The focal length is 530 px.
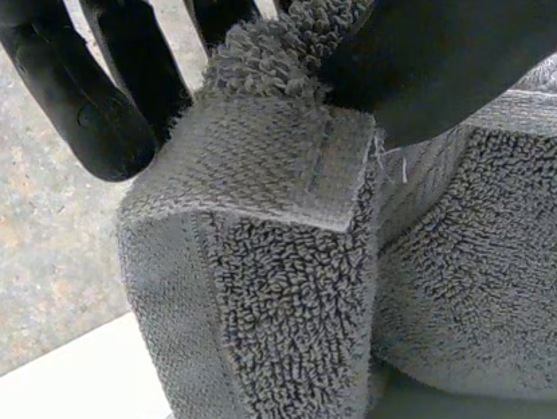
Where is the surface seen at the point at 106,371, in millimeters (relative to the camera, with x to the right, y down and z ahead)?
(-178, 168, 552)

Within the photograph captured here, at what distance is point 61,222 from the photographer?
2.026ft

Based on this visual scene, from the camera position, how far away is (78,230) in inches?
24.65

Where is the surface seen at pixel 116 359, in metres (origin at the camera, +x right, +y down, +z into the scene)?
(-0.173, 0.159, 0.567)

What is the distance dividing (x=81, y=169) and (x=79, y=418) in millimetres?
276

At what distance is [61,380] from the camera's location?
0.57 metres

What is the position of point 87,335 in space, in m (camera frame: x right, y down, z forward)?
(-0.230, 0.151, 0.638)

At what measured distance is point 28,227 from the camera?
0.61 m

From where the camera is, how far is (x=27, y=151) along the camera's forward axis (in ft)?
1.95

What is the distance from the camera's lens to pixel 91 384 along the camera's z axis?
539mm

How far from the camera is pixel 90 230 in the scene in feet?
2.07

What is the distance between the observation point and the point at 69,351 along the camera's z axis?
2.024ft

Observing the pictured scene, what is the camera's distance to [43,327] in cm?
62.4
